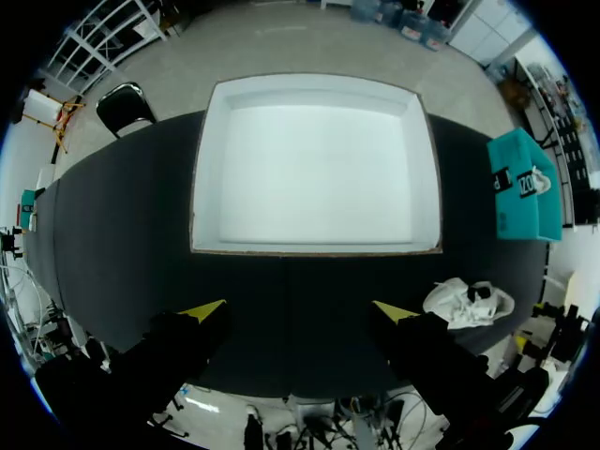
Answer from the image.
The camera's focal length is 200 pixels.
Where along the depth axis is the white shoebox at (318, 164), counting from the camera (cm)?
34.8cm

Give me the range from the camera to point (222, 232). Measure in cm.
34.7cm

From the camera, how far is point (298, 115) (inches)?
13.7in

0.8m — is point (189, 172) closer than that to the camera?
yes

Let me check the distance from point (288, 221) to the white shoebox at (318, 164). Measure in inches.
4.7in

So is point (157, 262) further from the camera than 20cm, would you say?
yes

